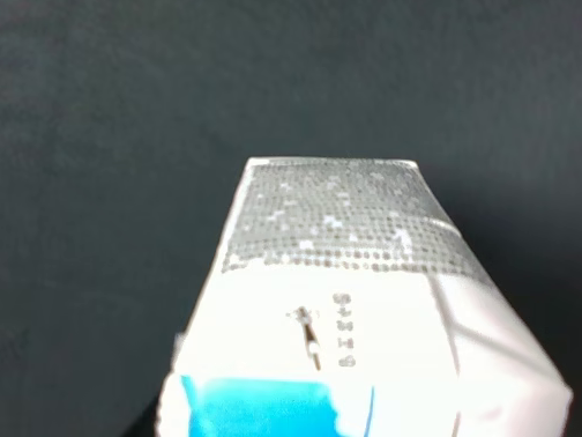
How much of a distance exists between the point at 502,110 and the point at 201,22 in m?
0.140

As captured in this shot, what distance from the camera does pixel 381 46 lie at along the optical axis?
1.031ft

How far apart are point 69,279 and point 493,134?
0.207 m

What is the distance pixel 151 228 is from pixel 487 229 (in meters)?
0.157

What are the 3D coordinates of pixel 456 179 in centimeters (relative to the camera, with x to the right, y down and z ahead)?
(7.7, -1.8, 32.6)

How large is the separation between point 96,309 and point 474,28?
0.707ft

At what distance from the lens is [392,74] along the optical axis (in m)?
0.317

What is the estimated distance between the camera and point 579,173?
326 millimetres

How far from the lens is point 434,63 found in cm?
31.6

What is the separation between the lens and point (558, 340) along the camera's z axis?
1.115ft

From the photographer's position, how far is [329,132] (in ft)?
1.052

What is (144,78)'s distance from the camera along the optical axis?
0.315 metres

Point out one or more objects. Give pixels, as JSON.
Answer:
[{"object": "carton", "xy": [348, 326]}]

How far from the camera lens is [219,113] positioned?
12.53 inches

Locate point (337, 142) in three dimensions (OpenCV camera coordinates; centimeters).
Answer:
(2.1, -3.5, 32.2)
